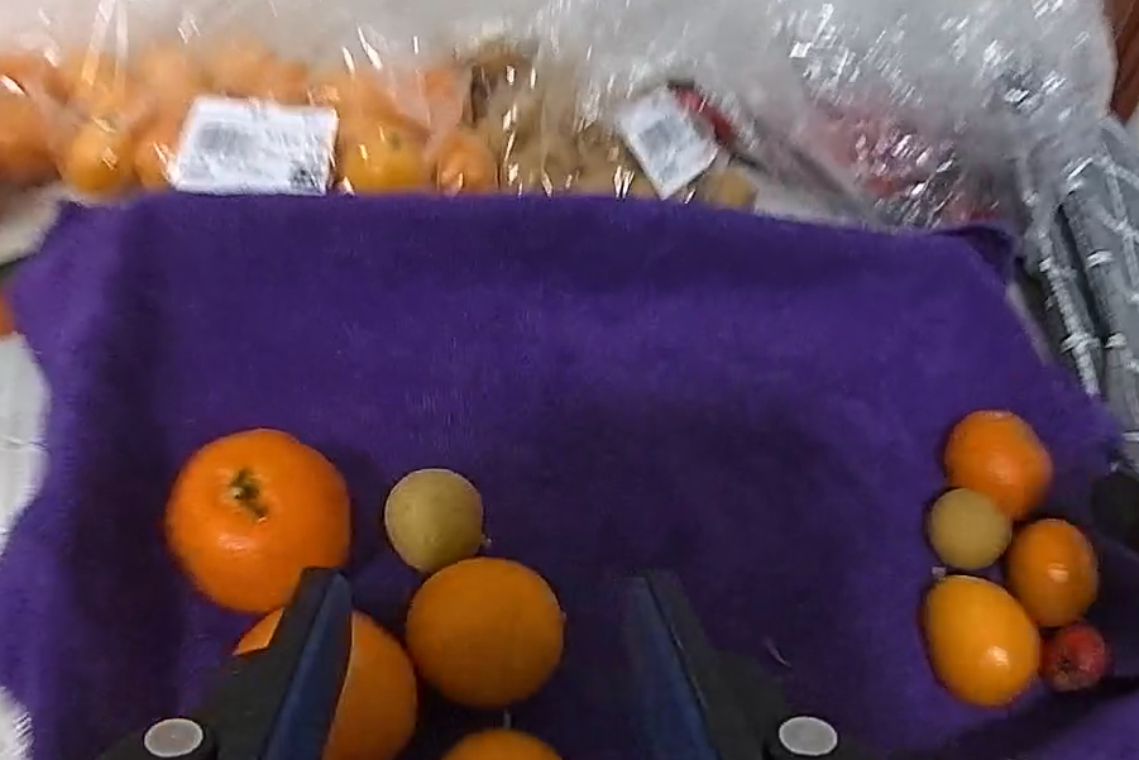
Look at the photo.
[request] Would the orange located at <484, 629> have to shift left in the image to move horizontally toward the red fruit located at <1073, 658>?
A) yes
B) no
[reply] B)
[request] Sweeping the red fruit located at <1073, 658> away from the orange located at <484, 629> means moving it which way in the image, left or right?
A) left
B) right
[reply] B)
